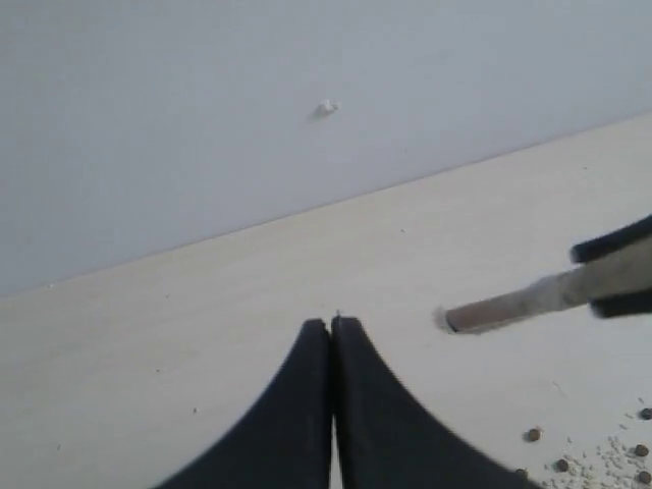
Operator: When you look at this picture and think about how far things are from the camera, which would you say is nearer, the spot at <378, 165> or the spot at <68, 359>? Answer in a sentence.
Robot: Weighing the spot at <378, 165> against the spot at <68, 359> for camera distance, the nearer is the spot at <68, 359>.
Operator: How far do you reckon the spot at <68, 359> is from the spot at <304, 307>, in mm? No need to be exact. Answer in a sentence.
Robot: From the spot at <68, 359> to the spot at <304, 307> it is 229 mm.
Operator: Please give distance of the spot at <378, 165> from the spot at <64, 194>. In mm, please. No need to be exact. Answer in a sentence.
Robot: The Euclidean distance from the spot at <378, 165> to the spot at <64, 194> measures 325 mm.
